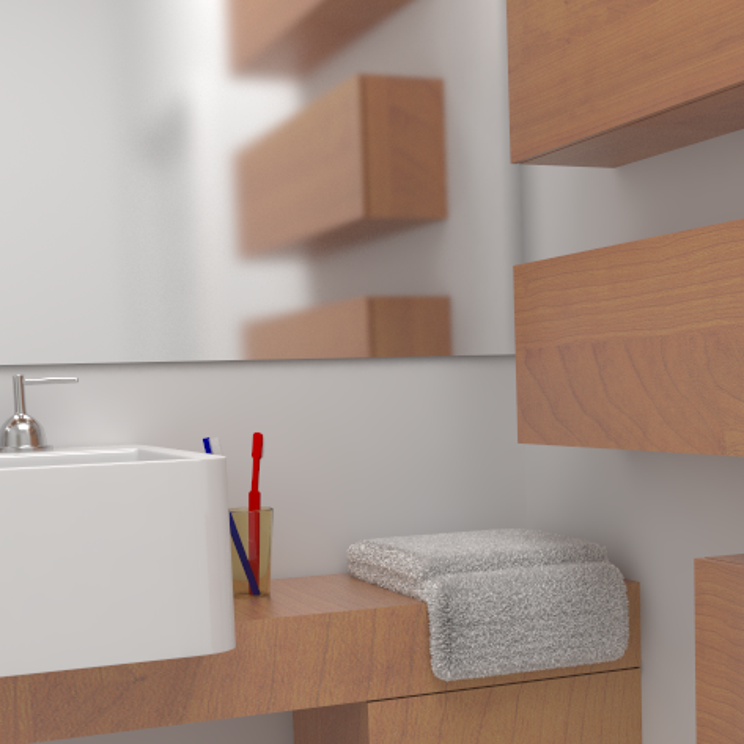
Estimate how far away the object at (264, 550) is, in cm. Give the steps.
Opposite edges: (246, 508), (246, 595)
Physical span ~ 12.3 cm
Apparent span = 595 - 508 = 87 px
Focal length ~ 1390 px
Distance = focal length * physical span / apparent span = 1390 * 12.3 / 87 = 196.5 cm
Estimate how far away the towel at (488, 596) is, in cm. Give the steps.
Opposite edges: (349, 571), (605, 551)
Physical span ~ 38.0 cm
Apparent span = sqrt((605 - 349)**2 + (571 - 551)**2) = 257 px
Distance = focal length * physical span / apparent span = 1390 * 38.0 / 257 = 205.5 cm
